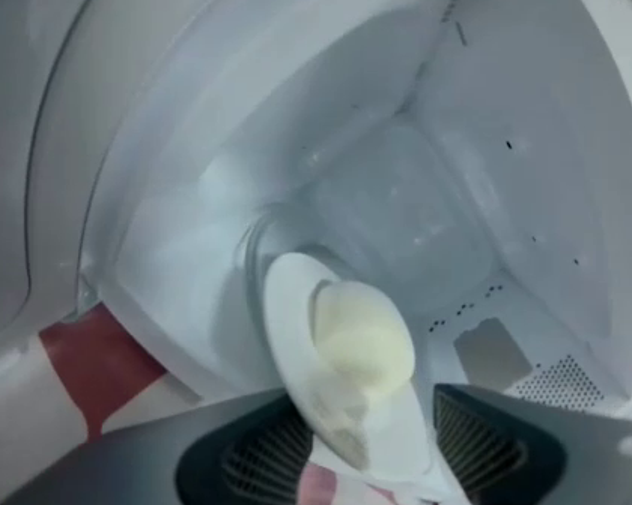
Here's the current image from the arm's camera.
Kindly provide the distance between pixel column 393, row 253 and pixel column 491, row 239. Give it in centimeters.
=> 15.0
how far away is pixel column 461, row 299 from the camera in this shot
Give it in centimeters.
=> 30.8
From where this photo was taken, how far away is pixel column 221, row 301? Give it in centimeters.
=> 12.0
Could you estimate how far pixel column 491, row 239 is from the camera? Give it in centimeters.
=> 26.6
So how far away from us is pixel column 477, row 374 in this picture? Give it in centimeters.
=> 18.9
